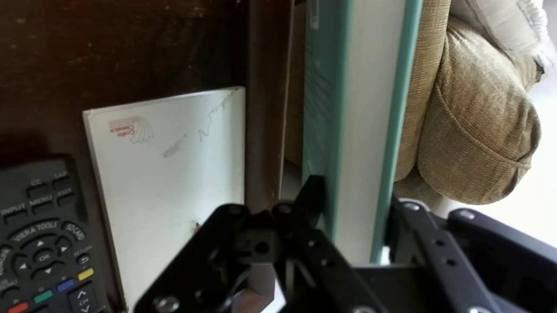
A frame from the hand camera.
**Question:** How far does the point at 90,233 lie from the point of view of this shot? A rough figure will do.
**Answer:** 7 in

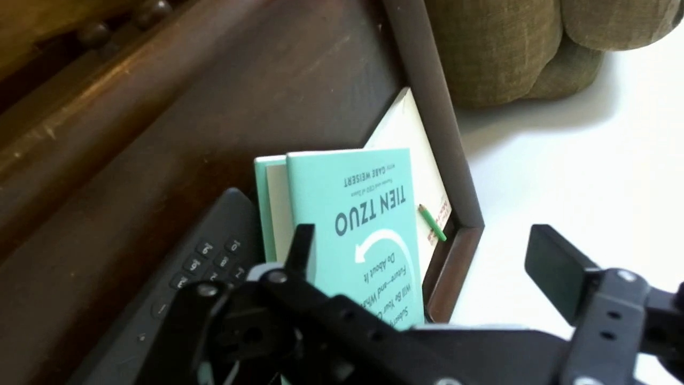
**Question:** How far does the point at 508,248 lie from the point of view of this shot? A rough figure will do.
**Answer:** 23 in

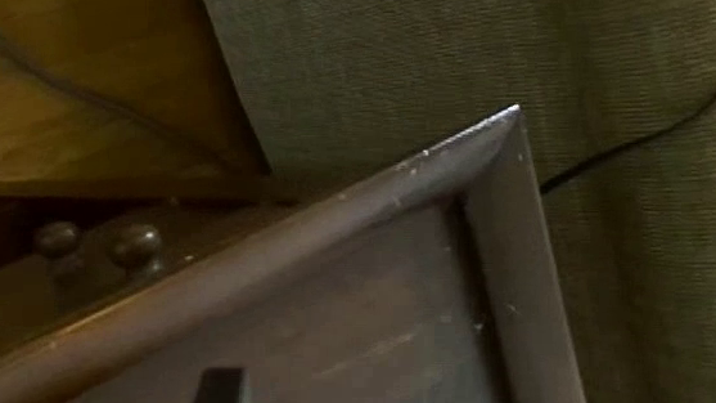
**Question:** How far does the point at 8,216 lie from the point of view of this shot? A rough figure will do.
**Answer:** 31 in

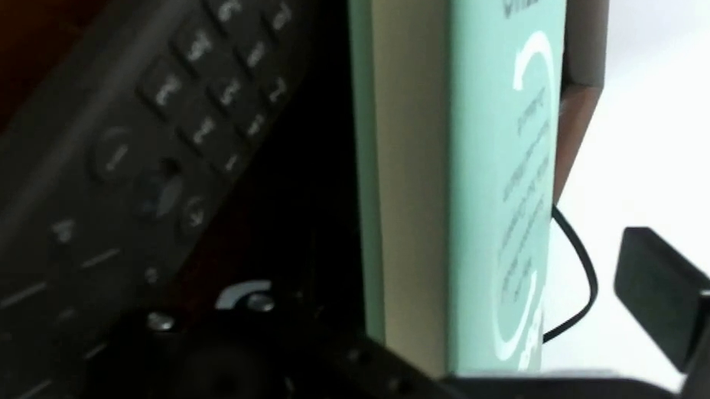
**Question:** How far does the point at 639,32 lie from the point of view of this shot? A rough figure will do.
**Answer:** 22 in

